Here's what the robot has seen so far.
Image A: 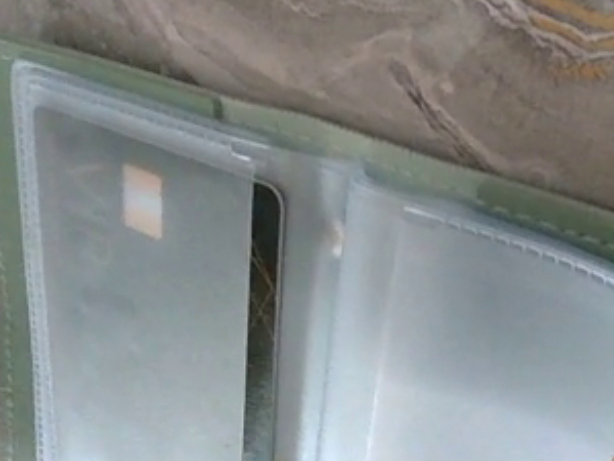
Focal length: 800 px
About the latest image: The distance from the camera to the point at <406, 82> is 10.7cm.
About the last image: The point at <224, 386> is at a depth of 13.8cm.
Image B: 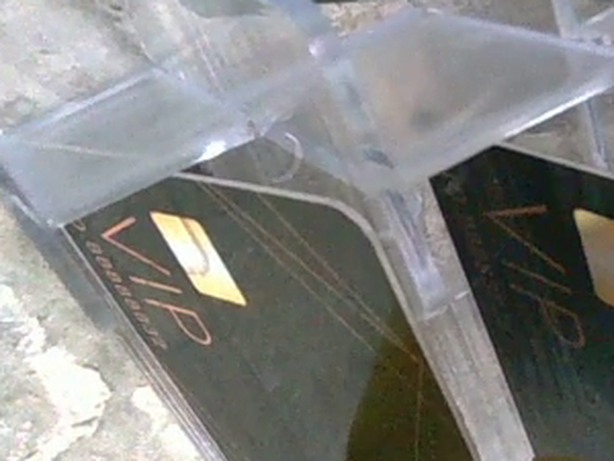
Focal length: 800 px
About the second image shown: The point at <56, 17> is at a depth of 9.3cm.
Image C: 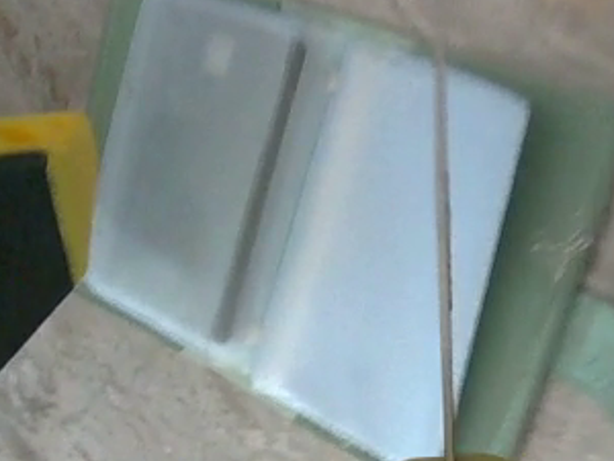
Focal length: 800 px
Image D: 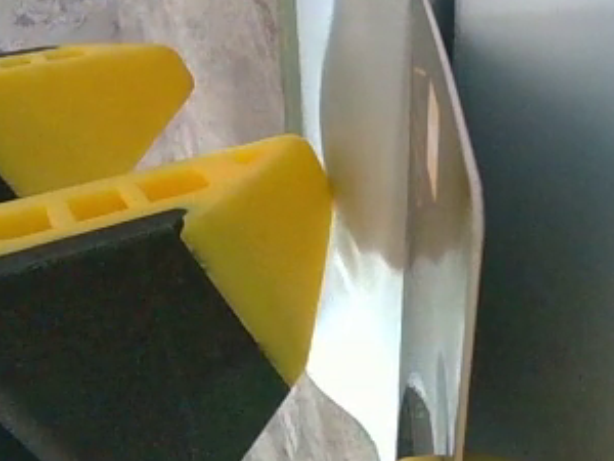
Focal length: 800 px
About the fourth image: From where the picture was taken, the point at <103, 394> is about 12.0cm away.
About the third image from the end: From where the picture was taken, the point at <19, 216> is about 10.2cm away.
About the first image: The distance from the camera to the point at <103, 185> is 13.9cm.
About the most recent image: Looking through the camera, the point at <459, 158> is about 8.3cm away.
